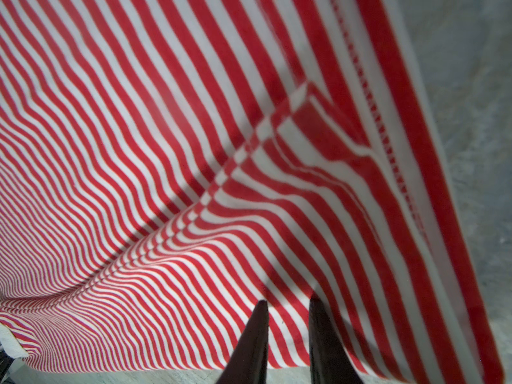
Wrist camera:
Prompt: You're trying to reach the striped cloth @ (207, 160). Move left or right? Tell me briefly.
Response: To center on the striped cloth @ (207, 160), the arm must translate left.

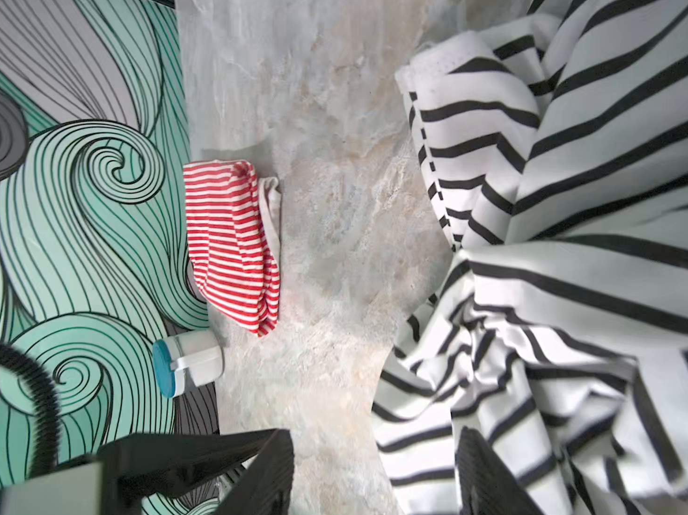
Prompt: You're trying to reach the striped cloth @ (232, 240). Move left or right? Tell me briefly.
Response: To center on the striped cloth @ (232, 240), the arm must translate left.

